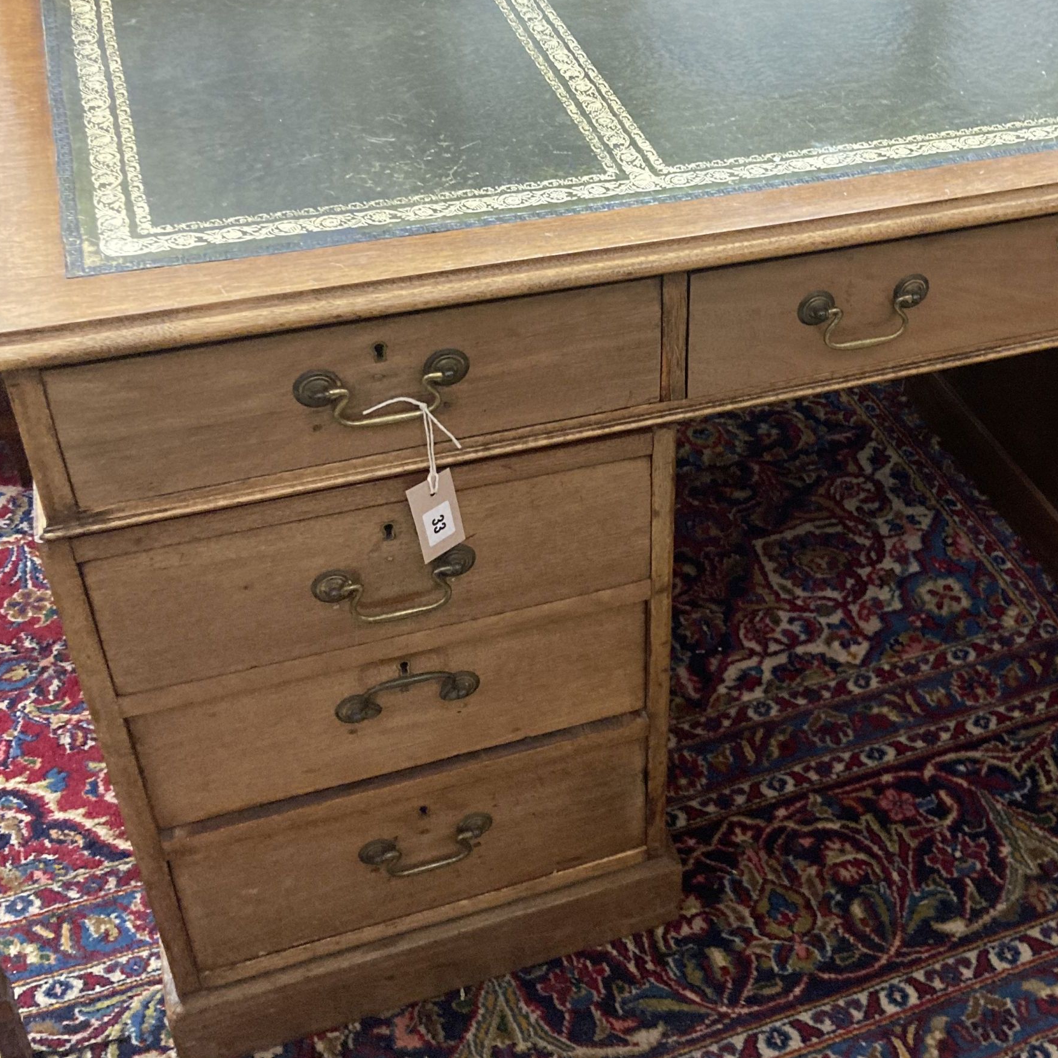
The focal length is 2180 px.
### Depth estimate for the stack of drawers @ (375,655), please. (in metres) Answer in a sentence.
The distance between the lens and the stack of drawers @ (375,655) is 1.73 meters.

### Depth estimate for point (75,525), please. (in metres) Answer in a sentence.
The distance between the lens and point (75,525) is 1.53 meters.

### Depth estimate for the brass drawer handle @ (341,397), please. (in metres) Answer in a sentence.
The distance between the lens and the brass drawer handle @ (341,397) is 1.55 meters.

### Depth estimate for the desk drawer @ (1014,281), please. (in metres) Answer in a sentence.
The distance between the lens and the desk drawer @ (1014,281) is 1.76 meters.

### Depth estimate for the white auction tag @ (431,489), please. (in metres) Answer in a sentence.
The distance between the lens and the white auction tag @ (431,489) is 1.63 meters.

